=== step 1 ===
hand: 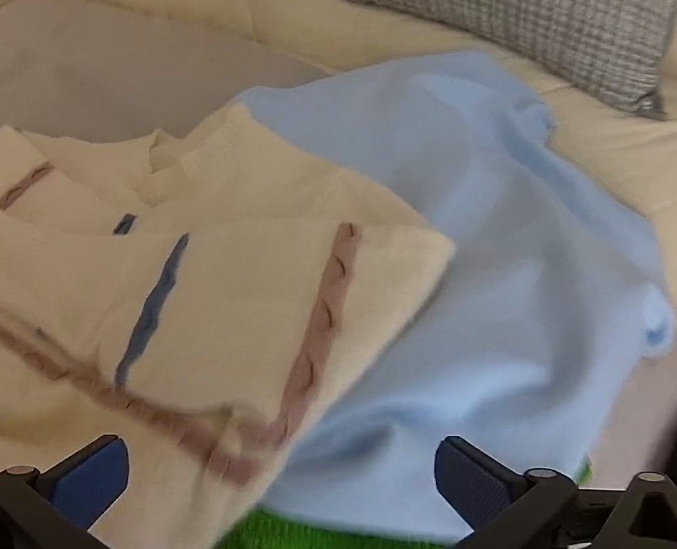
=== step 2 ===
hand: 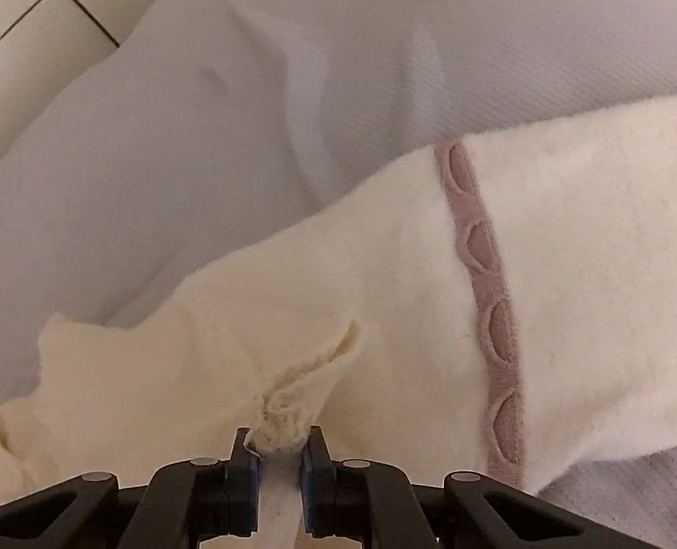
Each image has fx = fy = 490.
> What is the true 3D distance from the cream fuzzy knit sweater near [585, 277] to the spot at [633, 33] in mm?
Looks like 124 mm.
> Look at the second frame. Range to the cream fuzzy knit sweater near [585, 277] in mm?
Around 184 mm.
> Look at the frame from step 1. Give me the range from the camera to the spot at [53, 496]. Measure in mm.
That's 83 mm.
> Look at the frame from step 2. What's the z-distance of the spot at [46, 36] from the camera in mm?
The camera is 1362 mm from the spot at [46, 36].
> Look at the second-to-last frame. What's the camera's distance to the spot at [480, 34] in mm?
Depth: 472 mm.
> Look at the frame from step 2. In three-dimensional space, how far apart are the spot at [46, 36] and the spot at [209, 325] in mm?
About 1705 mm, straight-line.
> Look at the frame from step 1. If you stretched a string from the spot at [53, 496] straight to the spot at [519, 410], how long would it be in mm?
approx 227 mm
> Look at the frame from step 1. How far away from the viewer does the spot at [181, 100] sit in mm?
I'd estimate 507 mm.
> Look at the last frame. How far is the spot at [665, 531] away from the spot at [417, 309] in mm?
Approximately 136 mm.
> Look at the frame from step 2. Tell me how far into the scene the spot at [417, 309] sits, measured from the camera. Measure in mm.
It's roughly 201 mm from the lens.
